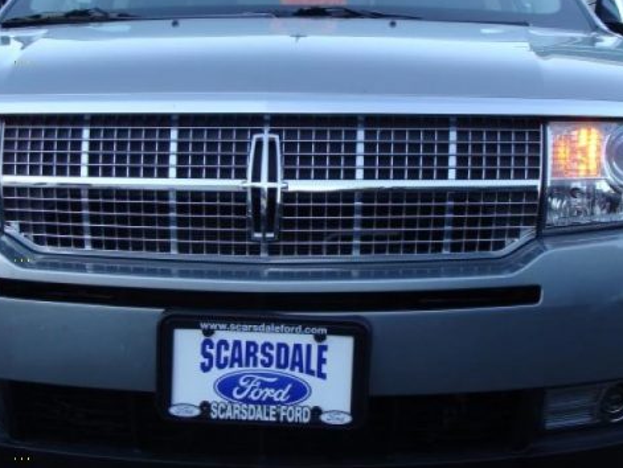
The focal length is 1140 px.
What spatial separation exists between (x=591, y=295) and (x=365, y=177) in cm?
47

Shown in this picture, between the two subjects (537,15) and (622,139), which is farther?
(537,15)

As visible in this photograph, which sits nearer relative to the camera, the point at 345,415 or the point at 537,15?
the point at 345,415

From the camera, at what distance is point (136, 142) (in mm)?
2156

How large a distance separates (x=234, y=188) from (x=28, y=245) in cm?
41

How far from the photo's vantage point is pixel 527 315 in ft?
6.76

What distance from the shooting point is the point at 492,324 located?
6.71ft

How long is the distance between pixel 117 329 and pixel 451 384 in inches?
23.7

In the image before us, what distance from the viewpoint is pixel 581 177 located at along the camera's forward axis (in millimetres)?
2203

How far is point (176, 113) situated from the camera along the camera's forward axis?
2128mm

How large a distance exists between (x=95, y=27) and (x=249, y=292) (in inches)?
42.6

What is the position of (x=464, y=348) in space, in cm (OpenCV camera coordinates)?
(27, 20, 204)

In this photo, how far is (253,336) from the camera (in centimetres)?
203

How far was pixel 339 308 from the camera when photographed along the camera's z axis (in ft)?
6.68

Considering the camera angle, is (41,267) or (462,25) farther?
(462,25)

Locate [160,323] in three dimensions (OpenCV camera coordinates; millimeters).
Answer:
(-267, 158, 2020)

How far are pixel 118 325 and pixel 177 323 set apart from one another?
0.36 ft

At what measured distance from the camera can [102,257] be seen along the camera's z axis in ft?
7.02

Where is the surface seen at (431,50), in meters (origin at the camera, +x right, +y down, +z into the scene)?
(0.26, -0.39, 2.42)

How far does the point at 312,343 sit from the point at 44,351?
1.60 ft

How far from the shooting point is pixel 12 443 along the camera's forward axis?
2135 millimetres
